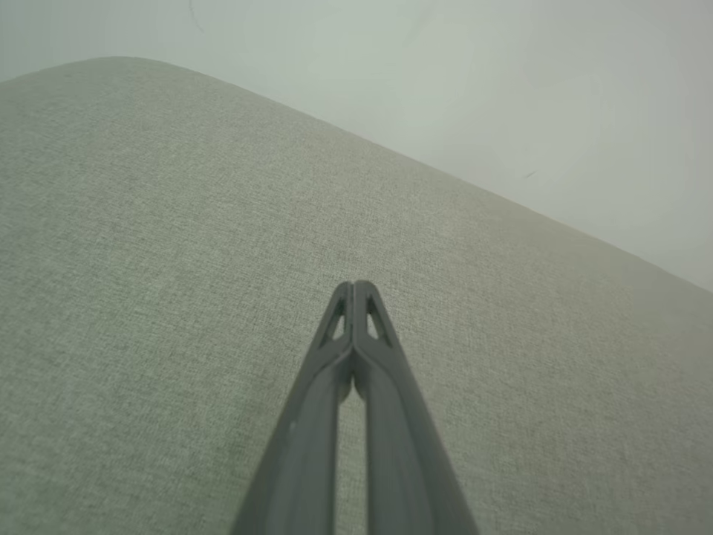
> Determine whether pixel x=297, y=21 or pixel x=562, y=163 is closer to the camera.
pixel x=297, y=21
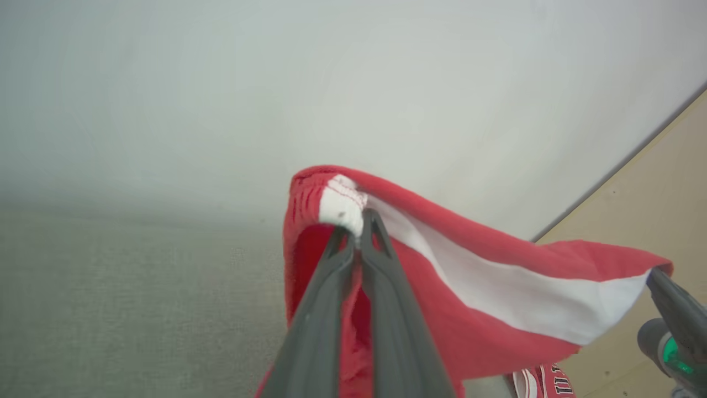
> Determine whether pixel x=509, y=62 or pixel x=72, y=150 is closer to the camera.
pixel x=72, y=150
